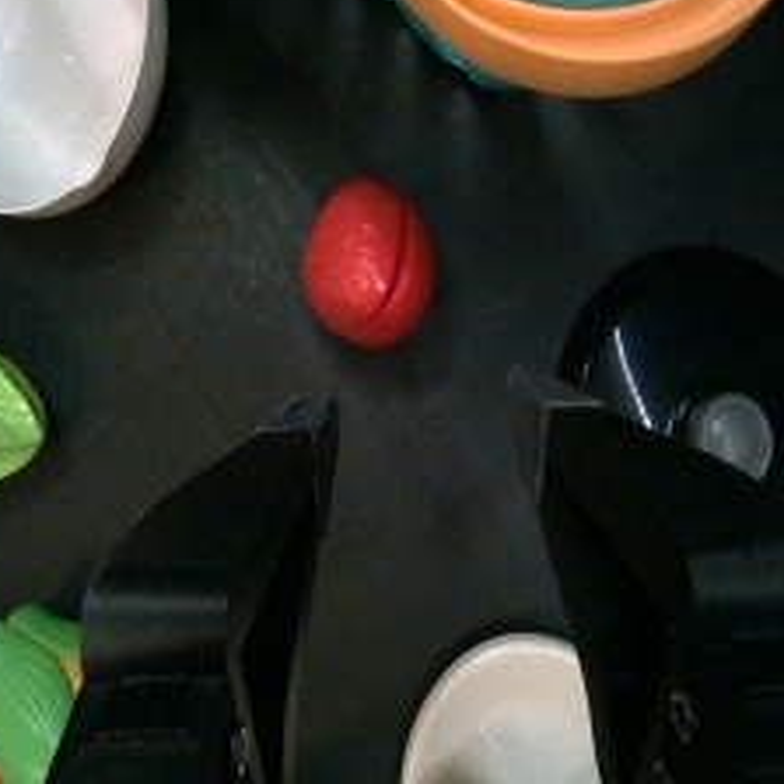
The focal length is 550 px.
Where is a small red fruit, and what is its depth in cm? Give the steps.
Location: (369, 264)
Opposite edges: (308, 234), (433, 297)
Apparent span = sqrt((433 - 308)**2 + (297 - 234)**2) = 140 px
True span ~ 5.1 cm
Distance = focal length * true span / apparent span = 550 * 5.1 / 140 = 20.0 cm
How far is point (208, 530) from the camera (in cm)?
8.4
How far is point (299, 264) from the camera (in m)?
0.24
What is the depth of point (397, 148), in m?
0.24
